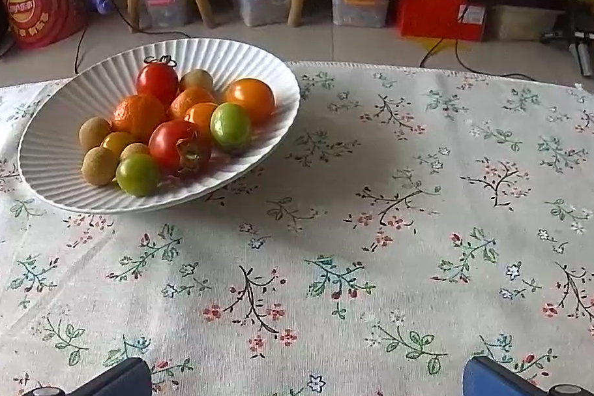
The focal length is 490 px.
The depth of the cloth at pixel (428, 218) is 310 millimeters.
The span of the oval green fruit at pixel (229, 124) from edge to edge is 26 millimeters.
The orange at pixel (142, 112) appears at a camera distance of 322 millimeters.
